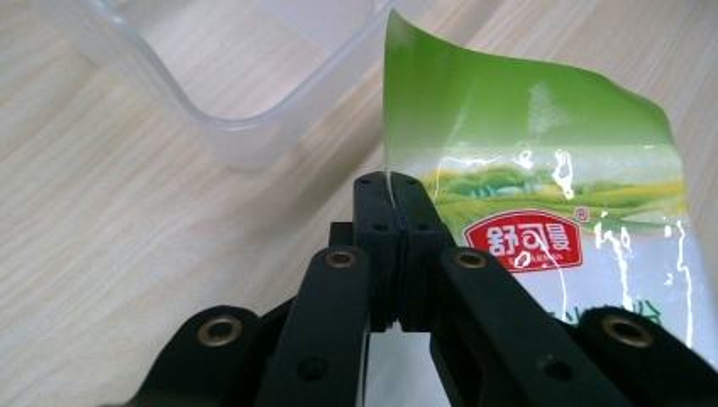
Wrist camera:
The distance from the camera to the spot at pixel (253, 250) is one hundred fifty-nine millimetres.
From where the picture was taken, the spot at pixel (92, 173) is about one hundred sixty-two millimetres away.
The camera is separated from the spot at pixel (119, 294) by one hundred forty-six millimetres.
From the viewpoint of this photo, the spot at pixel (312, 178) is one hundred seventy-four millimetres away.
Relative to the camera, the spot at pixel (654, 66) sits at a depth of two hundred twenty-nine millimetres.
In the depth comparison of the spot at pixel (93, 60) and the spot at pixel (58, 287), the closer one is the spot at pixel (58, 287).
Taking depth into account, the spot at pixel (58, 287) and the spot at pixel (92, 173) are forty-nine millimetres apart.
